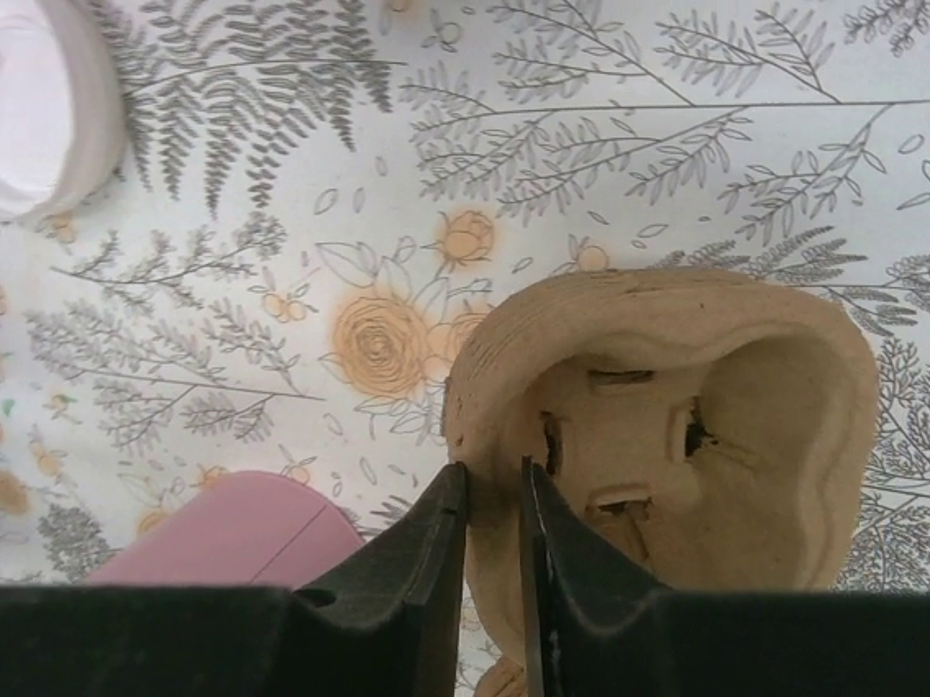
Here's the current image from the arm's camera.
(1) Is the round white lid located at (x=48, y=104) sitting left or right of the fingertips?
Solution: left
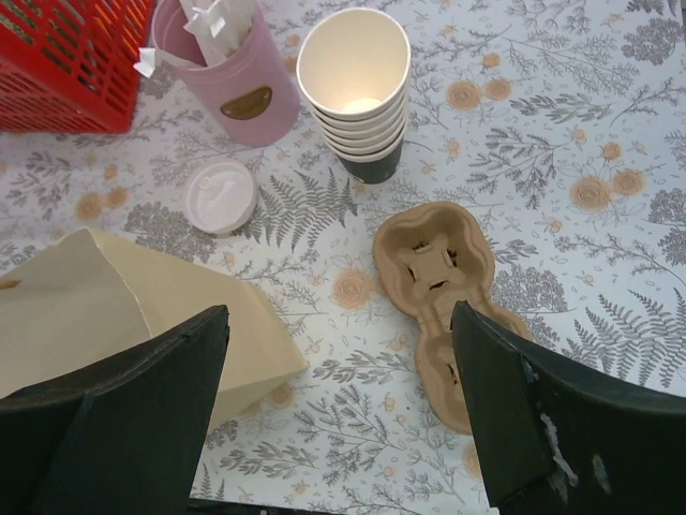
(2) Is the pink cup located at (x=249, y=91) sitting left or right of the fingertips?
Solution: left
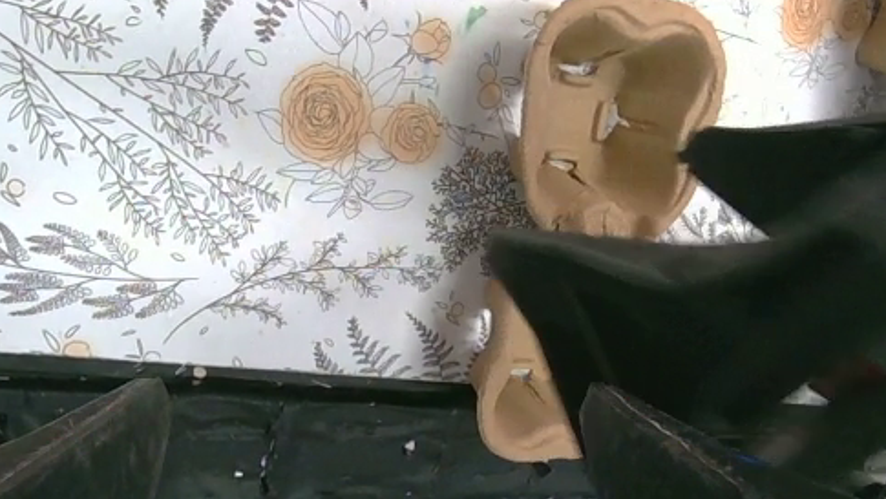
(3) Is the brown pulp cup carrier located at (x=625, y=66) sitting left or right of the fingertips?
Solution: right
